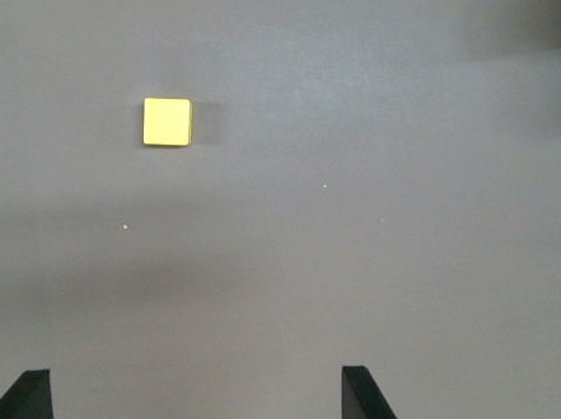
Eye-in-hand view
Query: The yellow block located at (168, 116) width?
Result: Roughly 5.2 centimetres.
